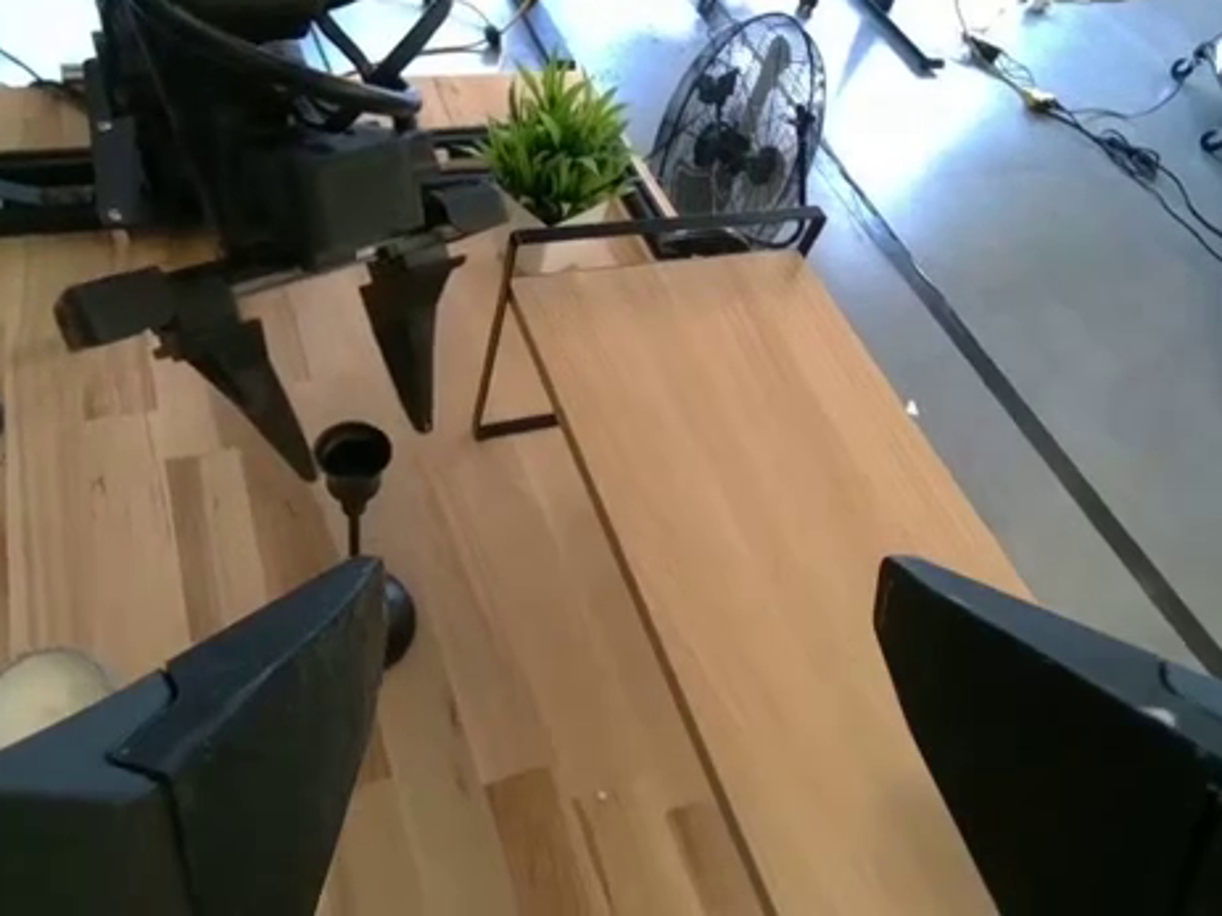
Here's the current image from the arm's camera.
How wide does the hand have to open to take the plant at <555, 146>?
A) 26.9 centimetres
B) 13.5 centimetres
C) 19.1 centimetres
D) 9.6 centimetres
D
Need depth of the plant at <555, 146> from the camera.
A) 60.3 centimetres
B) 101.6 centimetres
A
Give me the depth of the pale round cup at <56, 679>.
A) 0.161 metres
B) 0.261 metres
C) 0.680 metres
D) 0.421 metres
D
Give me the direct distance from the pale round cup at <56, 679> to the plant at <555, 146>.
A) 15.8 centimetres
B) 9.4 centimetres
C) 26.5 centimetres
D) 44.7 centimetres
D
